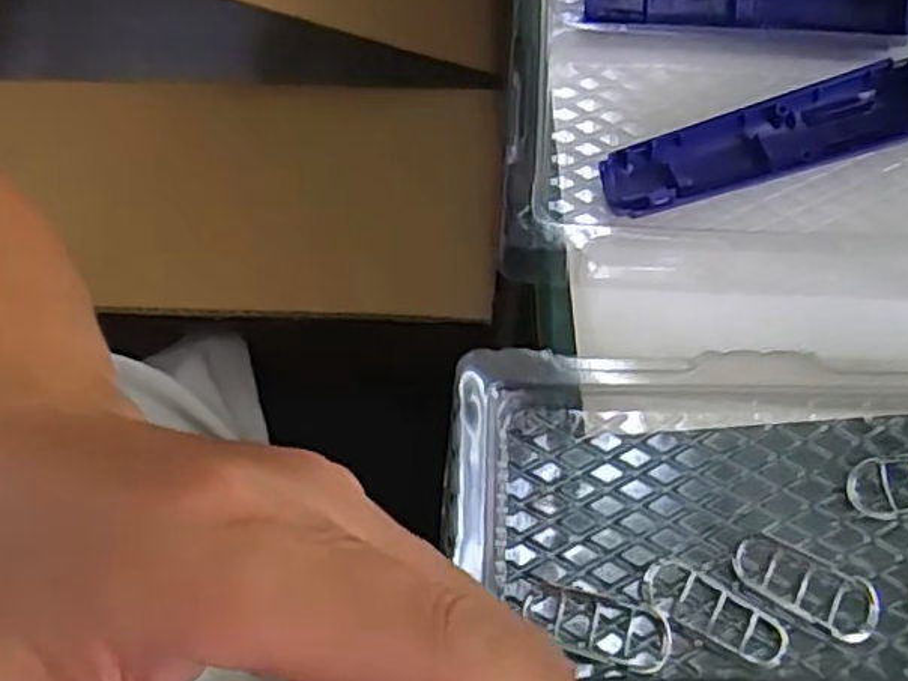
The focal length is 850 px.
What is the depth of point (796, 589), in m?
0.303
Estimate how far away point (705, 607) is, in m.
0.300
